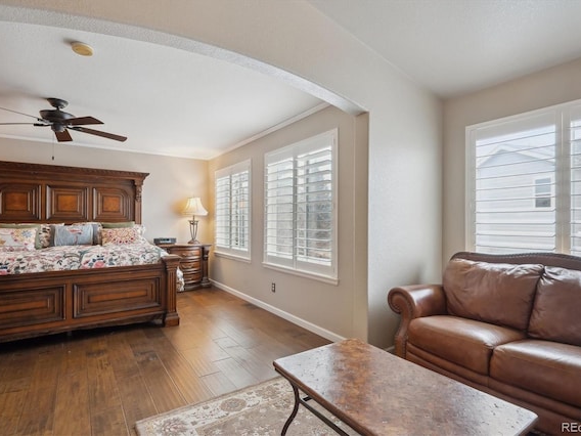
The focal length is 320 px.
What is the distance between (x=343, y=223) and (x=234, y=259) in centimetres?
260

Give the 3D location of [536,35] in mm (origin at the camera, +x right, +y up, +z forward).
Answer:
(1709, 1267, 2160)

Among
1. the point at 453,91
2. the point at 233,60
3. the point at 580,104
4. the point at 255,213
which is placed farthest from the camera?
the point at 255,213

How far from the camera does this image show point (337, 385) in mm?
1470

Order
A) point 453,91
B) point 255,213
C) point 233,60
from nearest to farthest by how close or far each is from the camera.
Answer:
point 233,60 < point 453,91 < point 255,213

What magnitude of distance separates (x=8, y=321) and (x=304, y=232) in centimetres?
302

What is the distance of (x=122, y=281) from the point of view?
12.0 feet

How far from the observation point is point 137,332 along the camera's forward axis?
12.0ft

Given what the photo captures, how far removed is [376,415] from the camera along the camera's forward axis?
1.25 metres

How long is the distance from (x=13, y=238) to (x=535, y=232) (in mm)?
5872

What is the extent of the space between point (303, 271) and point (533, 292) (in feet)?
7.22

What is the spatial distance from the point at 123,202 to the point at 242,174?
225cm

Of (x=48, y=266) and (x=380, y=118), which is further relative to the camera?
(x=48, y=266)

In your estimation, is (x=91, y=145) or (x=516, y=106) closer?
(x=516, y=106)

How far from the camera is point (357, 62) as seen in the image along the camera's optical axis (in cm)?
250

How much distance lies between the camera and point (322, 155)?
353cm

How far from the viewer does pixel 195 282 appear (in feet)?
19.1

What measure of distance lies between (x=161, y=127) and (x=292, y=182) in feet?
6.48

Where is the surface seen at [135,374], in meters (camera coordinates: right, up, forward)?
(-1.26, -1.27, 2.63)

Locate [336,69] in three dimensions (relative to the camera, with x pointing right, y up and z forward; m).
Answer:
(0.34, 1.11, 2.36)

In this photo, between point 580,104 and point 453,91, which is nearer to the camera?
point 580,104

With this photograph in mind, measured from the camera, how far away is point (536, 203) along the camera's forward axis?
2.58 meters

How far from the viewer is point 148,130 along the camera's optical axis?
4529 mm
